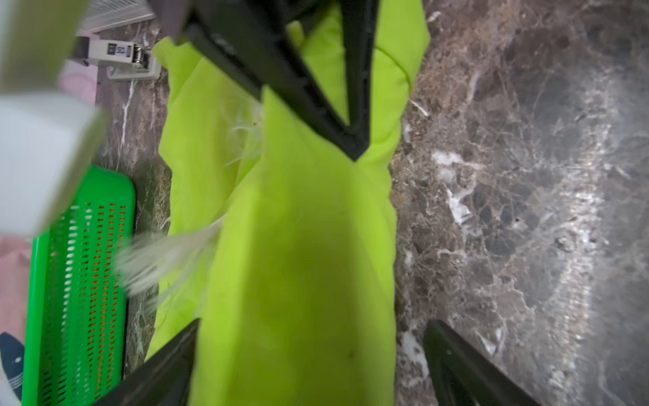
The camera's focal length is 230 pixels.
Query: What is the distance between pixel (535, 133) and pixel (60, 351), measured point to point, in m? Leave out the unit.
Result: 0.467
Query: From the camera, how far is pixel (60, 351), in m? Leave out the unit.
Result: 0.253
Query: Guess how far pixel (84, 368) is from the lens. Report lengths in m. Leave out the unit.
Result: 0.275
Query: Looking at this photo, what's the depth of pixel (439, 250), in m? Leave out the unit.
Result: 0.142
Query: Is pixel (535, 133) nearer the camera than pixel (128, 321) is?
Result: yes
Query: Give me the depth of pixel (451, 97). Report lengths in m. Leave out the unit.
Result: 0.141
Query: Say the depth of pixel (265, 100). Report lengths in m. Leave out the unit.
Result: 0.081
Query: how far is pixel (451, 97) from pixel (439, 250) in real life
Report lengths in m. Leave out the unit.
Result: 0.090
